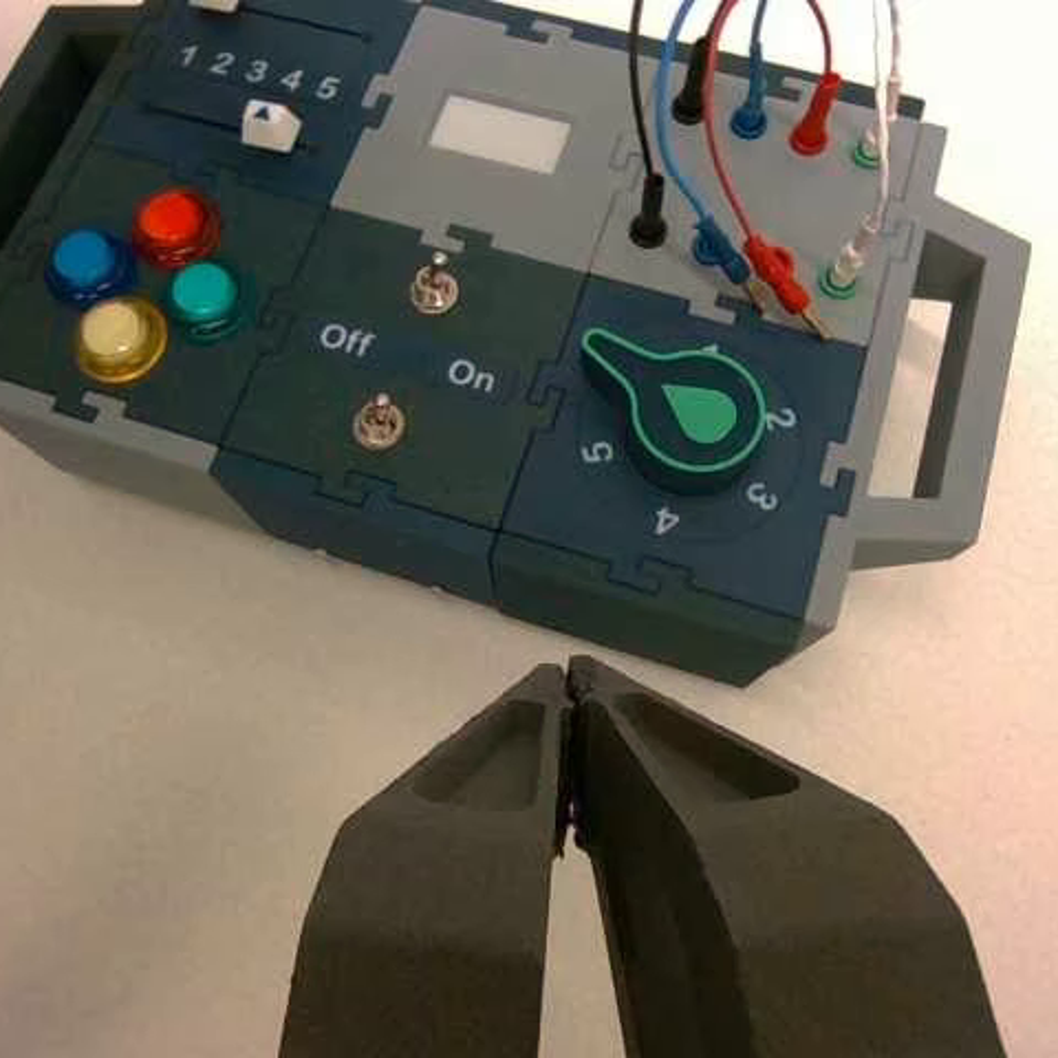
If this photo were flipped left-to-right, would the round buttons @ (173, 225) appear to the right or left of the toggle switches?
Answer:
Right
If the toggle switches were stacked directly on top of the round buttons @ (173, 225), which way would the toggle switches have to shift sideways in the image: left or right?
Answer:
Left
